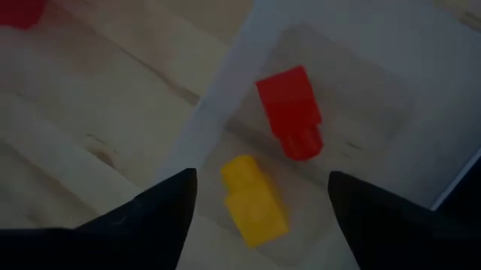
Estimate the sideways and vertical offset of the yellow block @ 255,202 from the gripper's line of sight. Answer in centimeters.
Left: 0.3 cm, then down: 4.2 cm
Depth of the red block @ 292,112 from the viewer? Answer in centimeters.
15.3 cm
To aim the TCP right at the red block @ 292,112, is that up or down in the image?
Up
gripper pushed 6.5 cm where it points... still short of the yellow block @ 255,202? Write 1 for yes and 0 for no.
0
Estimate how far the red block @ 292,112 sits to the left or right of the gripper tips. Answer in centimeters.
Right: 2.0 cm
